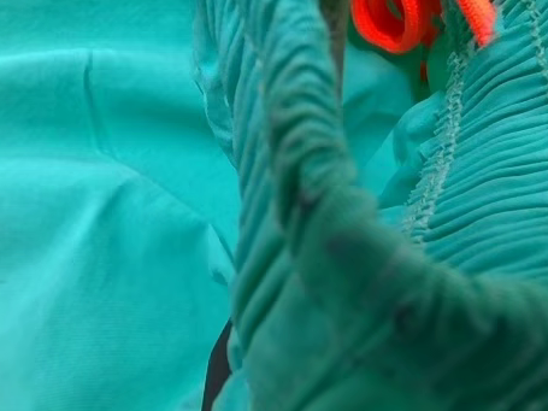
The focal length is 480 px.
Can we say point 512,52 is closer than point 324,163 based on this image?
No

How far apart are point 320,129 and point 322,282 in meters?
0.02

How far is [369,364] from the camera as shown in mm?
74

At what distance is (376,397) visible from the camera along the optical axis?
74mm

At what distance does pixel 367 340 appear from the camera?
0.07 metres

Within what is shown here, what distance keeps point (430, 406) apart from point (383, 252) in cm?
2.8

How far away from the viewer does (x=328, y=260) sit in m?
0.07

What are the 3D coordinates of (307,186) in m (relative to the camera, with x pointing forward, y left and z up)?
(0.071, -0.005, 0.003)

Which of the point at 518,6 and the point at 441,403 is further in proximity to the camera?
the point at 518,6

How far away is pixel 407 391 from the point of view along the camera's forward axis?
74mm

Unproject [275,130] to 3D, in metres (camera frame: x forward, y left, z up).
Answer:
(0.077, 0.000, 0.012)

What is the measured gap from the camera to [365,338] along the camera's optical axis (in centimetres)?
7.2

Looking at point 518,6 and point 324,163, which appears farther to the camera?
point 518,6

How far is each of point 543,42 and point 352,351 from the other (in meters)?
0.08

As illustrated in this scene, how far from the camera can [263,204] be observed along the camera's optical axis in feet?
0.26

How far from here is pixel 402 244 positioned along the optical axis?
6.5 cm

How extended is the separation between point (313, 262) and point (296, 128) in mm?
21

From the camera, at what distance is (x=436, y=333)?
7.0 cm

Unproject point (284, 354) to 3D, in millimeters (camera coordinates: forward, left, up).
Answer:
(79, -2, -25)
